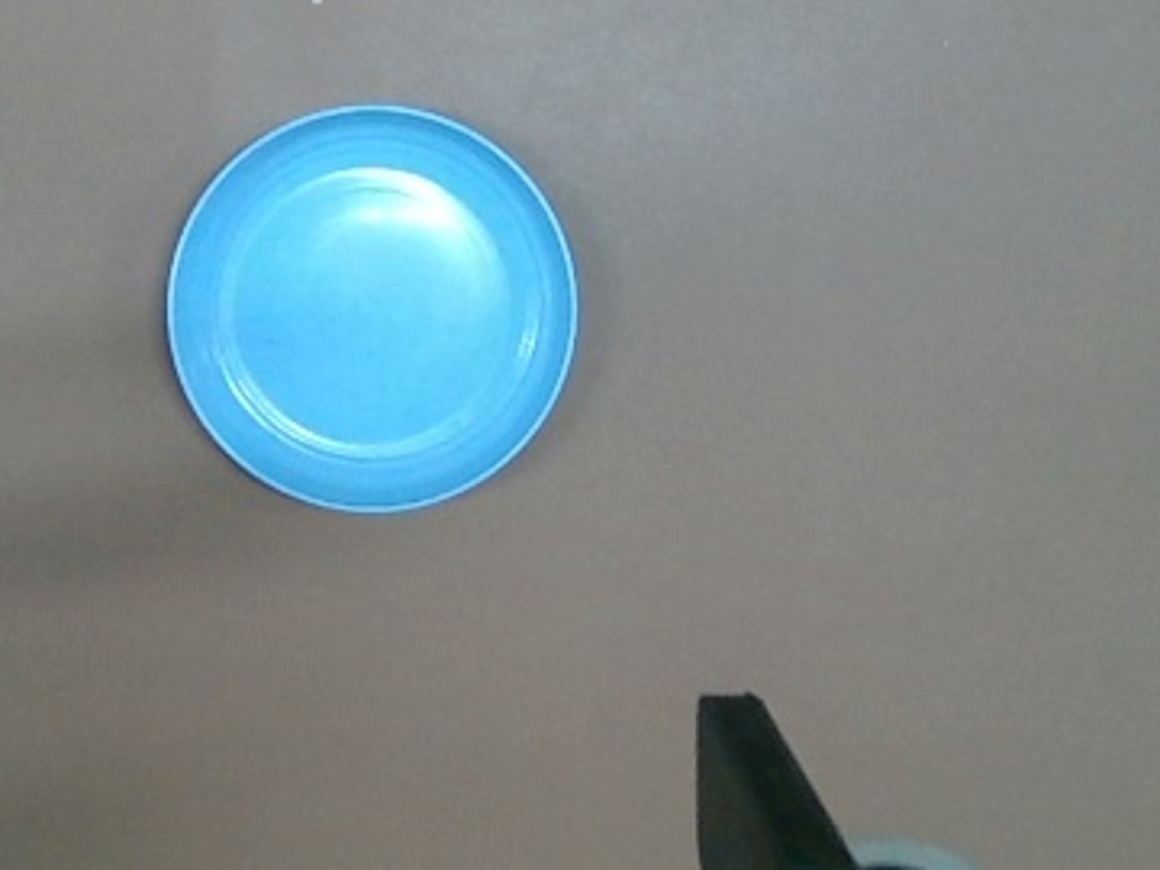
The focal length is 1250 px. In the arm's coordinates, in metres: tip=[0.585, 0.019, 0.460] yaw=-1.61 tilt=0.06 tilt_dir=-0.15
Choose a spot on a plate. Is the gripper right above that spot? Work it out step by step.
Plate: pixel (375, 285)
Spot straight below the gripper: (378, 333)
Error right in the picture ≈ -0.001 m
Error up in the picture ≈ 0.023 m
Picture right, in the arm's axes = (cos(yaw), sin(yaw)) = (cos(-1.61), sin(-1.61)) = (-0.039, -0.999)
Picture up, in the arm's axes = (-sin(yaw), cos(yaw)) = (0.999, -0.039)
Move = error right × picture right + error up × picture up = -0.001 × (-0.039, -0.999) + 0.023 × (0.999, -0.039) = (0.023, 0.000) m
New position = tip + move = (0.585, 0.019) + (0.023, 0.000) = (0.608, 0.019) m
Length of the move = √(0.023² + 0.000²) = 0.023 m
Lined up (within 0.02 m)? 0.023 ≥ 0.02, so no
